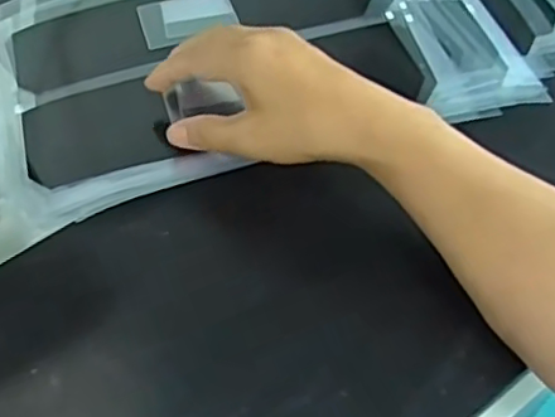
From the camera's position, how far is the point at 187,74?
0.410m

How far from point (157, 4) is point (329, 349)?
296mm

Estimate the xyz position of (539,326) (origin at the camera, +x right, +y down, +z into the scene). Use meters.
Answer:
(0.119, 0.055, 0.346)

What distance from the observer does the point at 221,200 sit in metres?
0.441

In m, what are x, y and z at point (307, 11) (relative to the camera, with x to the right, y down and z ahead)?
(0.019, -0.140, 0.529)

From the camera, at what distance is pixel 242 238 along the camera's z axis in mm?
433

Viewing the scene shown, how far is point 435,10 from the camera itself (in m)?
0.533

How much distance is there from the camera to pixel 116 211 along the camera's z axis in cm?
43.1

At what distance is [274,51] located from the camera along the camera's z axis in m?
0.385

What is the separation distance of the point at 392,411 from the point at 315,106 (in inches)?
6.22

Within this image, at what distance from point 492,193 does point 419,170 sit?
3.5 cm

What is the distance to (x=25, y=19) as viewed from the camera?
53.9cm

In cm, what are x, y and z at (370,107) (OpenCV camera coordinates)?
(4.5, -5.1, 37.6)

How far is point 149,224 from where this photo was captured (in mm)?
430

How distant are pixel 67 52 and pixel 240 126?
0.604 feet

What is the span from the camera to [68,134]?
468 millimetres
